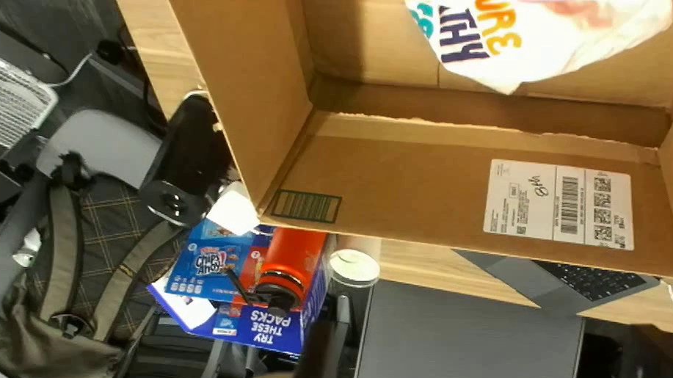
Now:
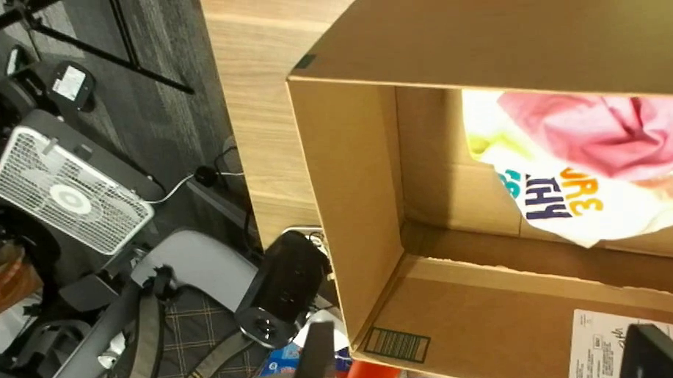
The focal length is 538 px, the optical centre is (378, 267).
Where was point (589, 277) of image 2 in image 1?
[508, 126]
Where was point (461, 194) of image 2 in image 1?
[373, 39]
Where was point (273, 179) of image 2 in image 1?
[163, 32]
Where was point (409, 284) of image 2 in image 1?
[320, 142]
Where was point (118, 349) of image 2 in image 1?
[34, 246]
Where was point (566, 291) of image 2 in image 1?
[483, 141]
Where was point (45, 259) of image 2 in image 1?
out of view
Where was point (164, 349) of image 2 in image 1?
[85, 242]
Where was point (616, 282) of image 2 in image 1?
[536, 129]
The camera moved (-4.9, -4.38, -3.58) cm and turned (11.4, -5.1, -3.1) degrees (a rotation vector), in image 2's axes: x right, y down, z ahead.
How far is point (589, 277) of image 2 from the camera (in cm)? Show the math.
Match in image 1: (508, 126)
Lens distortion: small
With the camera's turn undone = (508, 126) rotated by (-11.4, 5.1, 3.1) degrees = (560, 242)
Parallax in y = 242 - 277 = -35 px
Pixels from centre = 242 - 267 = -25 px
Depth = (focal length · move down - pixels from centre · move ahead) / parallax = (538 · (-4.38) - (-25) · (-3.58)) / (-35) = (-2356.44 - 89.5) / (-35) = -2445.94 / (-35) = 69.9 cm
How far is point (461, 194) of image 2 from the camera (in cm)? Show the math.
Match in image 1: (373, 39)
Lens distortion: small
With the camera's turn undone = (373, 39) rotated by (-11.4, 5.1, 3.1) degrees = (429, 158)
Parallax in y = 158 - 194 = -36 px
Pixels from centre = 158 - 267 = -109 px
Depth = (focal length · move down - pixels from centre · move ahead) / parallax = (538 · (-4.38) - (-109) · (-3.58)) / (-36) = (-2356.44 - 390.22) / (-36) = -2746.66 / (-36) = 76.3 cm
